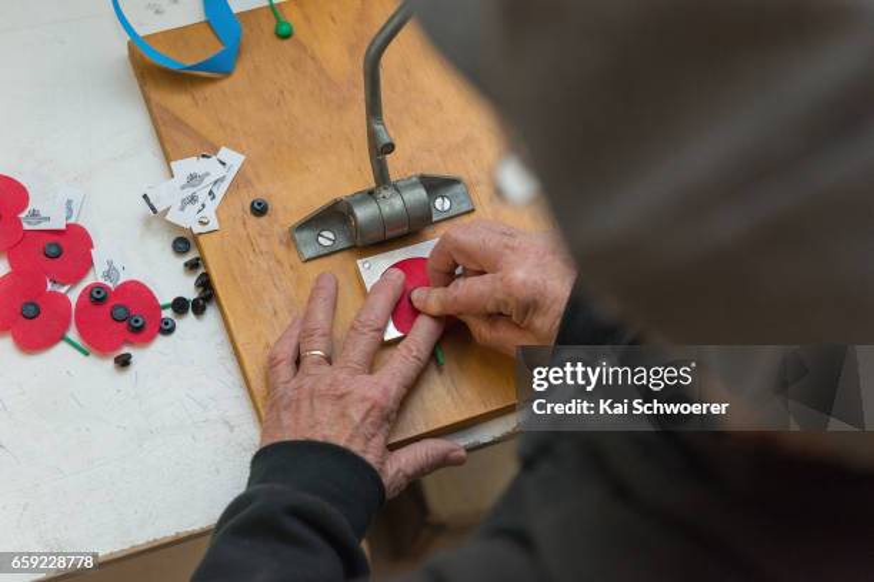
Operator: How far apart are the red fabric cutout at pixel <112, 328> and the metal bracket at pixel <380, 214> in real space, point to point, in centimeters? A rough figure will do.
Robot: 14 cm.
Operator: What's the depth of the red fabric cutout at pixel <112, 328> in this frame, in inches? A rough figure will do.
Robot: 27 in.
